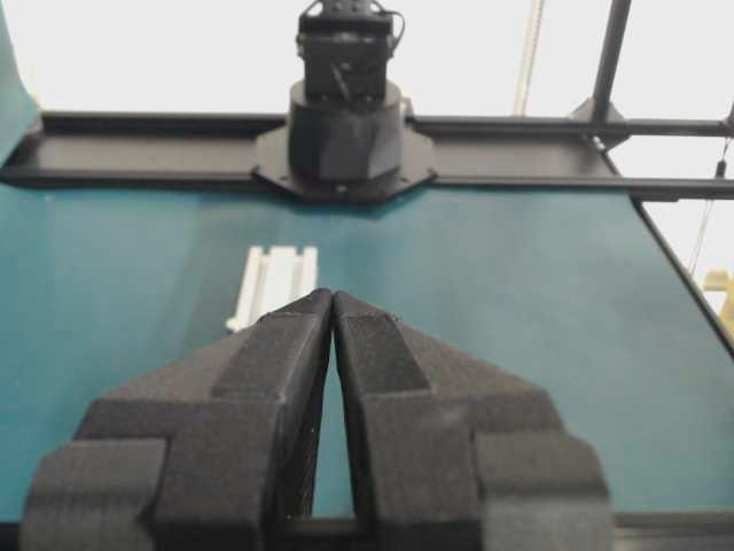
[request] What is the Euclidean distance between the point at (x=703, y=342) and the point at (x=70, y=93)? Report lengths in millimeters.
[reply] About 1044 mm apart.
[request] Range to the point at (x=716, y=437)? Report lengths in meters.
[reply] Approximately 0.514 m.
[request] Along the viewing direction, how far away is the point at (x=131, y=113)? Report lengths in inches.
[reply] It's roughly 39.2 in from the lens.
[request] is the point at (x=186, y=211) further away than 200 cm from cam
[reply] No.
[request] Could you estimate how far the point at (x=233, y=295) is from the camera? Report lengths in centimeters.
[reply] Its depth is about 65.6 cm.
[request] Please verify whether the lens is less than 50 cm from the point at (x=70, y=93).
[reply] No.
